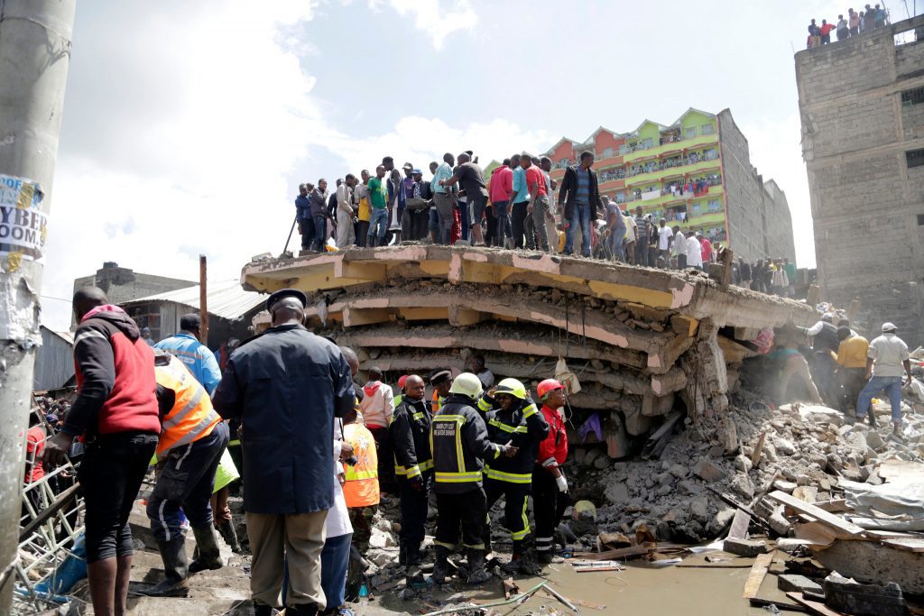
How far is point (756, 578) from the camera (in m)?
4.523
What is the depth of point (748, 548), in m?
5.082
